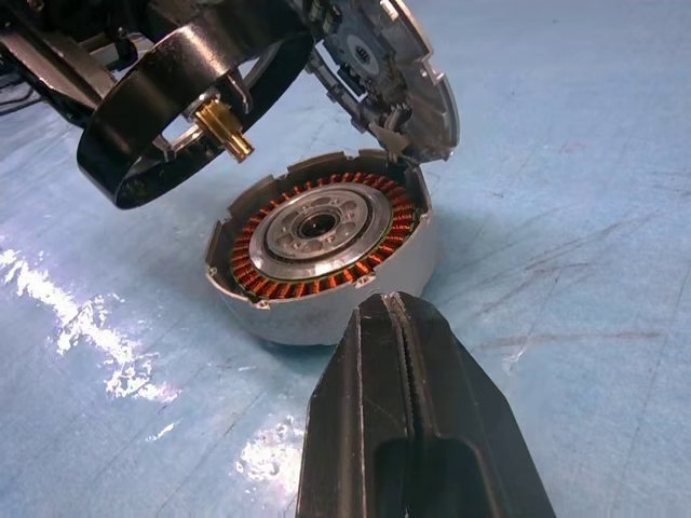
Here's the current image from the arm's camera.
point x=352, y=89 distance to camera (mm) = 166
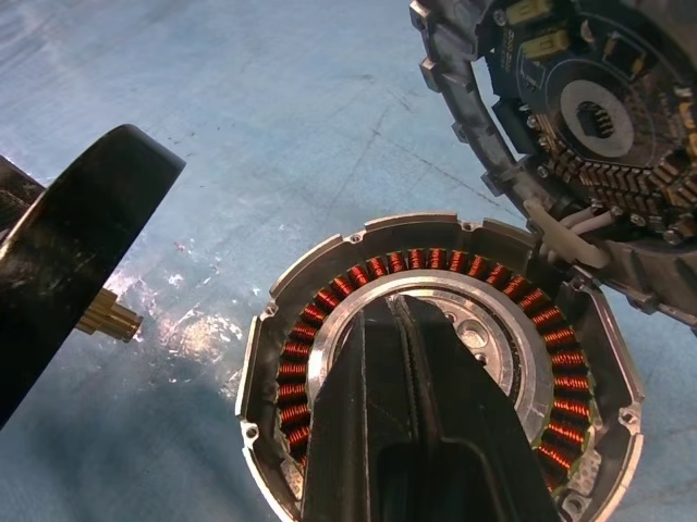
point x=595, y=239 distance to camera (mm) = 94
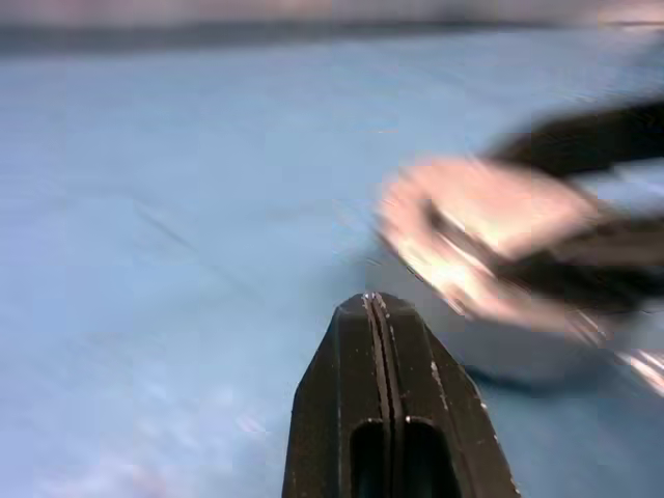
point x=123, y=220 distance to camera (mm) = 202
